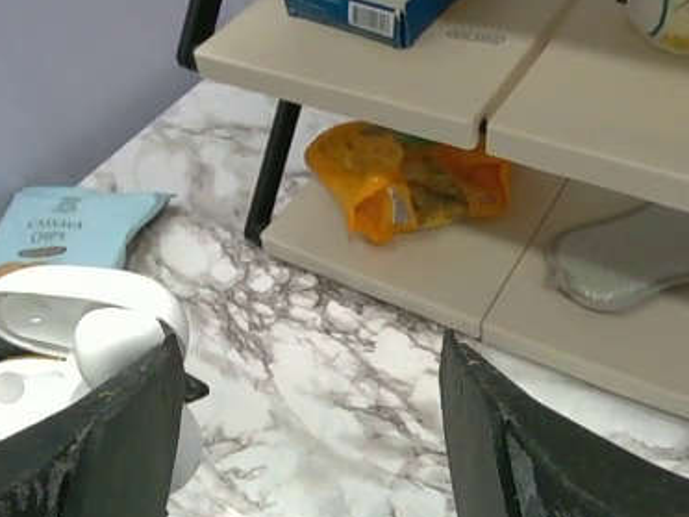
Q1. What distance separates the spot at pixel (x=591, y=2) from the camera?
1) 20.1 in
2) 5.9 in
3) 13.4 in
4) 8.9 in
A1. 1)

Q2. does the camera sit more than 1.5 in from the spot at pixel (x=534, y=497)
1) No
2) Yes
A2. 2)

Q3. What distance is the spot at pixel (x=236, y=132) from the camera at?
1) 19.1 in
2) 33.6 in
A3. 2)

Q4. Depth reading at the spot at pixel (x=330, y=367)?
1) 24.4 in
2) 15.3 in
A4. 1)

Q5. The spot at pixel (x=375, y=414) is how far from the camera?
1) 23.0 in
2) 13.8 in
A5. 1)

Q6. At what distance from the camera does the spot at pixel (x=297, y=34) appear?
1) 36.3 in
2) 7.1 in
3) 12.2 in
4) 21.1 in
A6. 4)

